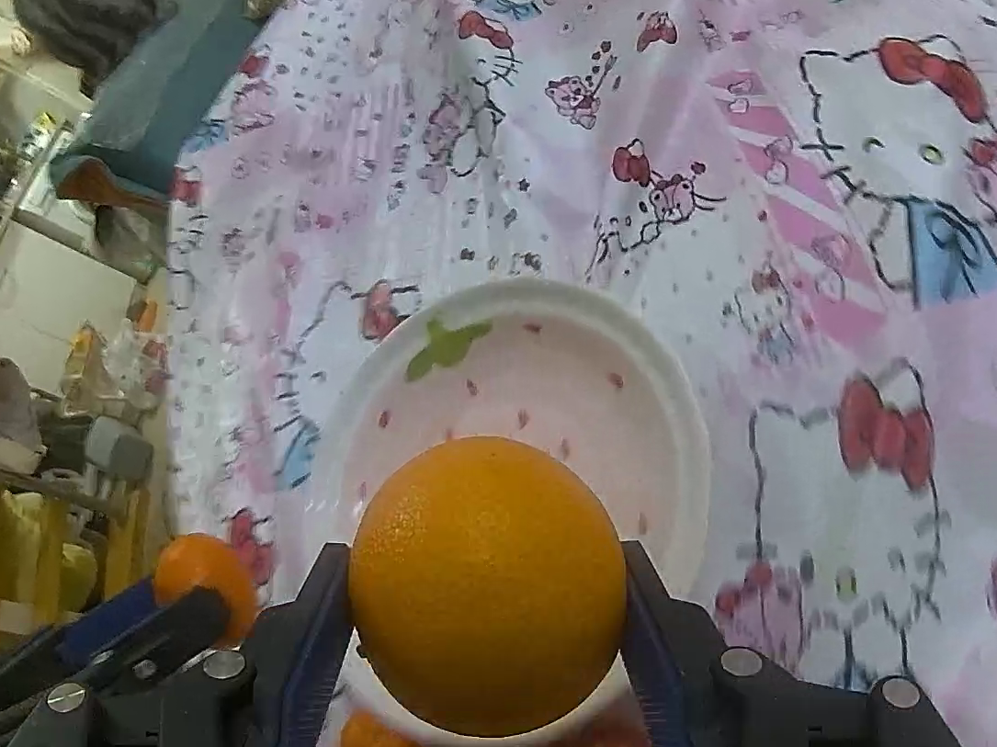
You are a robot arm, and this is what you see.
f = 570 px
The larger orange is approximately 0.052m in width.
